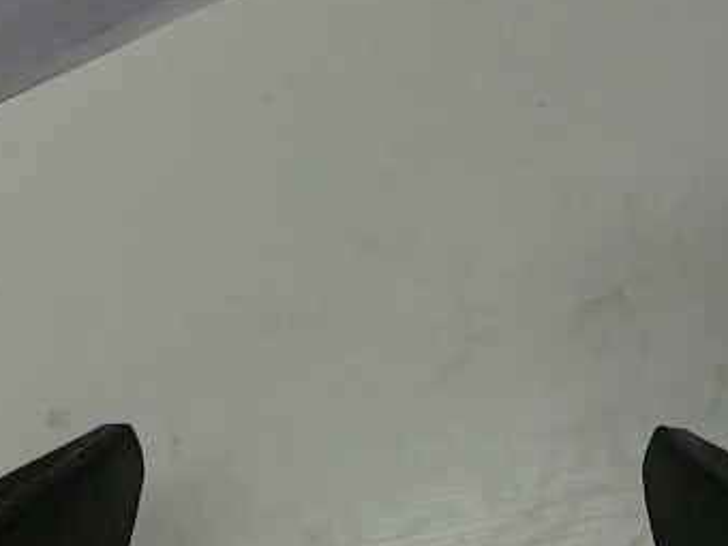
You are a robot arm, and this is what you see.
Tell me the distance between the camera and pixel (35, 512).
10.8 cm.
Which object has the greater depth, pixel (315, 493) or pixel (3, 487)?
Pixel (315, 493).
What margin of depth does pixel (187, 461) have over pixel (711, 491)?
37.2 cm.
does pixel (213, 377) exceed 26 cm in distance from the camera
Return a boolean.
True
What's the z-distance of pixel (491, 93) from the camera?
47.5 cm.
